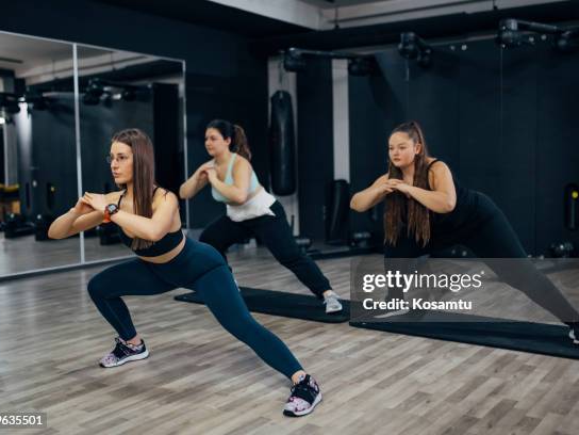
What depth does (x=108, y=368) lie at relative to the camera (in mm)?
2694

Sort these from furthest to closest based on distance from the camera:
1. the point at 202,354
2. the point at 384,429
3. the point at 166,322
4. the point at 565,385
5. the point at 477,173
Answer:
the point at 477,173
the point at 166,322
the point at 202,354
the point at 565,385
the point at 384,429

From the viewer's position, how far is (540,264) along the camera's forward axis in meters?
5.12

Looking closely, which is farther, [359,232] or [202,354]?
[359,232]

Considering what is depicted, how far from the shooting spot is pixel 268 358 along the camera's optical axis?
7.20 ft

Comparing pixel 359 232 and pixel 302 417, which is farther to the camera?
pixel 359 232

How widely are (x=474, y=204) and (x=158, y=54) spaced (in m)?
3.91

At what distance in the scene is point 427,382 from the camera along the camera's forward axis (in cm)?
246

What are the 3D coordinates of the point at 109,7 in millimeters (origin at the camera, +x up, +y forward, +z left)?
(1748, 5470, 1508)

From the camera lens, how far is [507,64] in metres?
5.18

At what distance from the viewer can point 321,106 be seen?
23.6ft

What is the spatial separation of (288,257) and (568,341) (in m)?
1.41

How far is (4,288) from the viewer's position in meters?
4.59

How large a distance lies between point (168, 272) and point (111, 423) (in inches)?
22.3

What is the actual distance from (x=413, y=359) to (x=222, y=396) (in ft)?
2.81

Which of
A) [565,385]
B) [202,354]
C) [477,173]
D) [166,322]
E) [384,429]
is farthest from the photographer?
[477,173]

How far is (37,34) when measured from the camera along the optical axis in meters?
4.95

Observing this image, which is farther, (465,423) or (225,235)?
(225,235)

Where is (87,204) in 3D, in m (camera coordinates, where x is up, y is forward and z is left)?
(0.04, 2.18, 0.67)

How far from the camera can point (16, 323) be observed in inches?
138

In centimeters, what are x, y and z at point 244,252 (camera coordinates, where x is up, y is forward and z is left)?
(-34, 643, 44)

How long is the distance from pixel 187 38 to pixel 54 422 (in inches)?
188

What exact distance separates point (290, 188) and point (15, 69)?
290 cm
